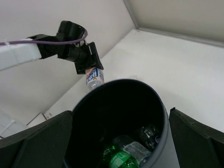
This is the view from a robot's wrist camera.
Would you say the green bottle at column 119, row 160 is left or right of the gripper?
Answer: left
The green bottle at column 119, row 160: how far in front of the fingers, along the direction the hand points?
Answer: 1.8 in
